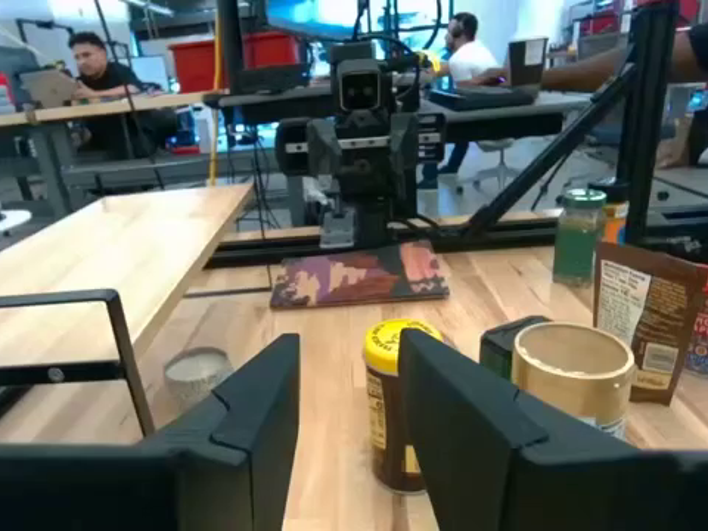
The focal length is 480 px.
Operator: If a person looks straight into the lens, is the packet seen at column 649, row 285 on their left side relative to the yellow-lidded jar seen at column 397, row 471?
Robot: Yes.
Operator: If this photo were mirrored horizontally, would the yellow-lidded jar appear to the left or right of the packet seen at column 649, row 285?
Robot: Right.
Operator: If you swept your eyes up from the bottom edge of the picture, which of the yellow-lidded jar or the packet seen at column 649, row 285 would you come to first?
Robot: The yellow-lidded jar.
